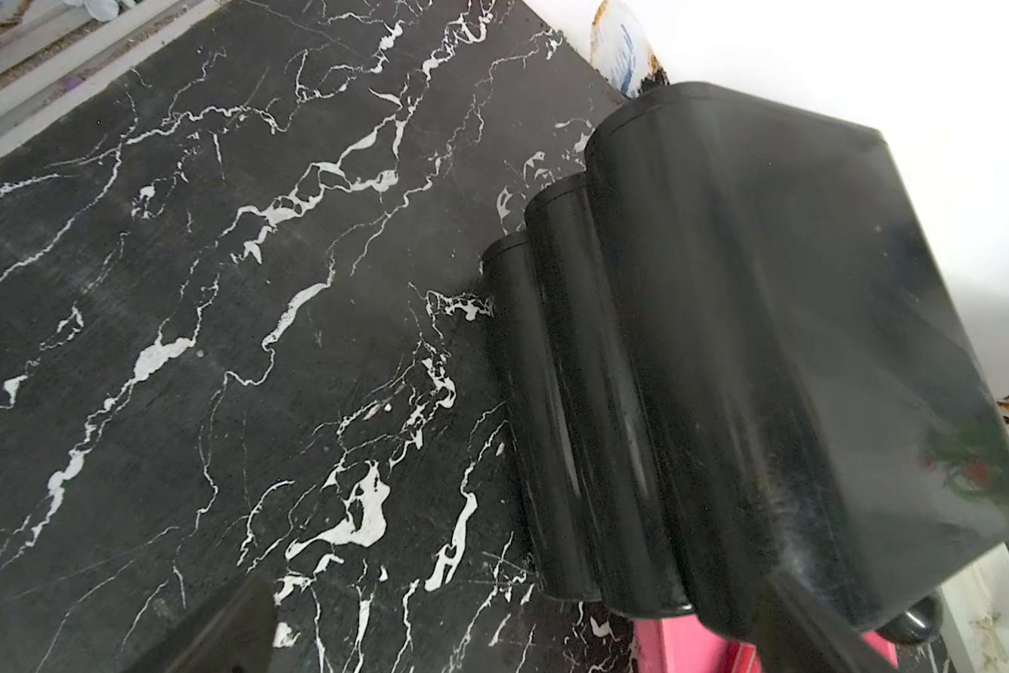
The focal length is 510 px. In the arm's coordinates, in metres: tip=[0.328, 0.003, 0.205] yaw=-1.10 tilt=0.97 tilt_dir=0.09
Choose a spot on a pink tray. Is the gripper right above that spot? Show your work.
Pink tray: pixel (685, 657)
Where the gripper would land: (334, 572)
Offset right in the picture ~ 0.145 m
Offset up in the picture ~ -0.035 m
Picture right, in the arm's axes = (cos(yaw), sin(yaw)) = (cos(-1.10), sin(-1.10)) = (0.454, -0.891)
Picture up, in the arm's axes = (-sin(yaw), cos(yaw)) = (0.891, 0.454)
Move = offset right * picture right + offset up * picture up = 0.145 * (0.454, -0.891) + (-0.035) * (0.891, 0.454) = (0.035, -0.145) m
Goal = tip + move = (0.328, 0.003) + (0.035, -0.145) = (0.363, -0.142) m
Length of the move = sqrt(0.035**2 + (-0.145)**2) = 0.149 m
Lined up (within 0.02 m)? 0.149 >= 0.02, so no
